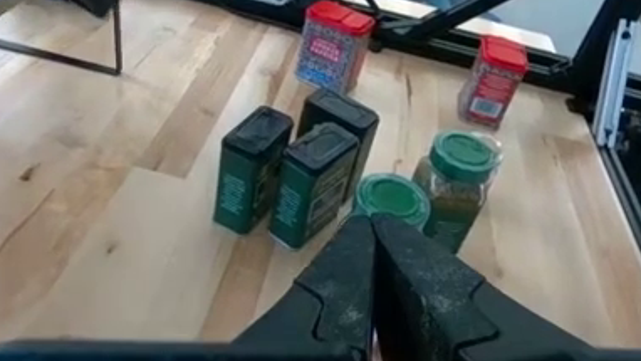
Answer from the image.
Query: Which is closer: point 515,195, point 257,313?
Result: point 257,313
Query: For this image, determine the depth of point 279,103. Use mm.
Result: 562
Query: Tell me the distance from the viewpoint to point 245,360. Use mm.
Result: 36
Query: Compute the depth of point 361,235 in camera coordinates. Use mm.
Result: 94
